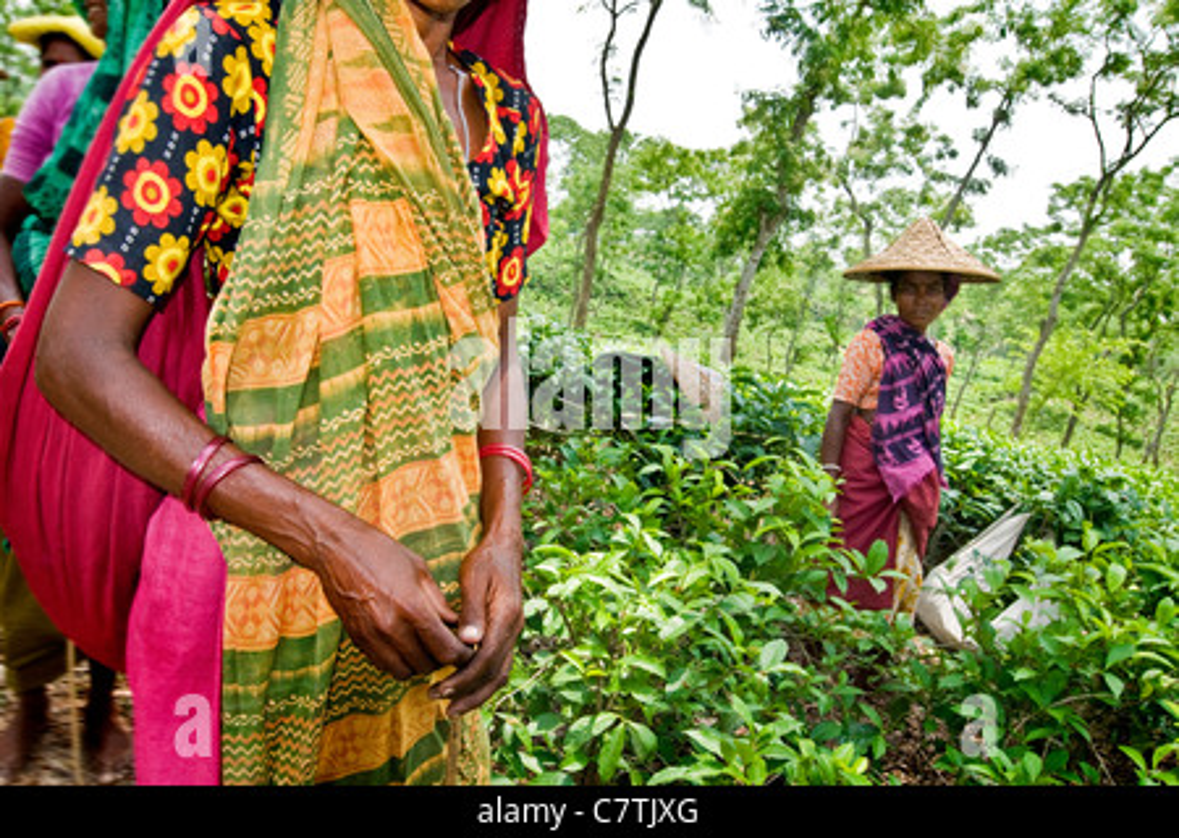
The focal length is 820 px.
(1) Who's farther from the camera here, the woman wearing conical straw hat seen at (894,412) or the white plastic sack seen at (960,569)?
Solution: the white plastic sack
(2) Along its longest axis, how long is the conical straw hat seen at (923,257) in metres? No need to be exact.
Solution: about 0.5 metres
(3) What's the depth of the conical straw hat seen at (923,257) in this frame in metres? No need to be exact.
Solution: about 2.5 metres
